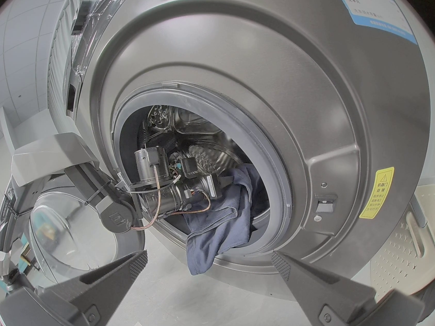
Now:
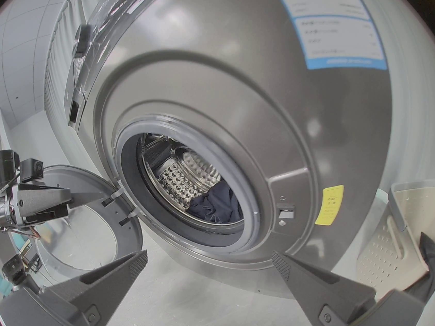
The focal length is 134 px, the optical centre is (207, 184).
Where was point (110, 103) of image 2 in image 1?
[109, 79]
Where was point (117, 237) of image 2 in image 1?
[117, 236]
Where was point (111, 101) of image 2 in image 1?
[111, 77]
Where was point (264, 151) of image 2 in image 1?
[307, 121]
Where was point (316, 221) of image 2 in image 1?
[361, 214]
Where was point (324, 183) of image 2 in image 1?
[377, 165]
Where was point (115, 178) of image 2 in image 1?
[114, 170]
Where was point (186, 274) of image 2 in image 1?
[191, 275]
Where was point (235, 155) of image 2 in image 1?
[267, 126]
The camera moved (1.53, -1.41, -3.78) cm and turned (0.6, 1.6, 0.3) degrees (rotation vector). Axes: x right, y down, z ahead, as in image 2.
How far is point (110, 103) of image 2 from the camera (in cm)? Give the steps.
In image 1: (109, 79)
Lens distortion: too large to triangulate
Depth by eye ≈ 16.5 cm
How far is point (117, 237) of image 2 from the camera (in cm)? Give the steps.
In image 1: (117, 236)
Lens distortion: too large to triangulate
Depth by eye ≈ 35.1 cm
